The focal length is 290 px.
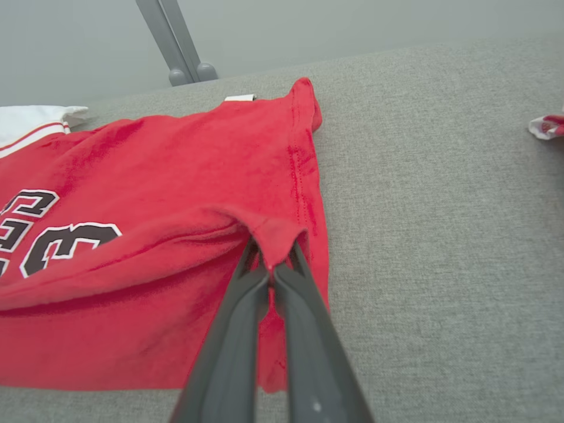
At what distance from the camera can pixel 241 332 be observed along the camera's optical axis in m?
0.06

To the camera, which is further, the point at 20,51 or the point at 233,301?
the point at 20,51

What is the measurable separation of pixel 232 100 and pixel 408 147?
16.1cm

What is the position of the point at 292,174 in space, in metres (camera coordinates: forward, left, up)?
(0.198, -0.006, 0.025)

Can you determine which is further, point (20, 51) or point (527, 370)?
point (20, 51)

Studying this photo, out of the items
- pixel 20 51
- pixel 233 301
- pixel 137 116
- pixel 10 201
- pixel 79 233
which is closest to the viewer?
pixel 233 301

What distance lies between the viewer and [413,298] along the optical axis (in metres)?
0.16

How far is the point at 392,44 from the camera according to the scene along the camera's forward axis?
59.1cm

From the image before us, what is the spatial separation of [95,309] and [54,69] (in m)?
0.72

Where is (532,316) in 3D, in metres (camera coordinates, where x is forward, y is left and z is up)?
(0.147, -0.122, -0.051)

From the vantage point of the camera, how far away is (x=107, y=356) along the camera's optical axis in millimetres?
149

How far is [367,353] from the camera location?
0.15 meters

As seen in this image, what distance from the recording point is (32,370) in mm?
152

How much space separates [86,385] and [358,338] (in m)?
0.15

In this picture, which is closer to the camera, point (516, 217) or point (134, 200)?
point (516, 217)

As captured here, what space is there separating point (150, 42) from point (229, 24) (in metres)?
0.17

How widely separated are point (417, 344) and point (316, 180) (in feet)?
0.35

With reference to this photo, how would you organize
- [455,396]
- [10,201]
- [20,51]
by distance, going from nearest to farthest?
[455,396], [10,201], [20,51]

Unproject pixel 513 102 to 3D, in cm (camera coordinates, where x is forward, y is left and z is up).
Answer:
(23.2, -17.8, 8.4)

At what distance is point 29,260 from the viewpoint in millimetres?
196

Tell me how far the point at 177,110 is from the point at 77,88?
550mm

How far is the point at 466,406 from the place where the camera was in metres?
0.13

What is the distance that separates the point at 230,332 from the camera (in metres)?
0.06
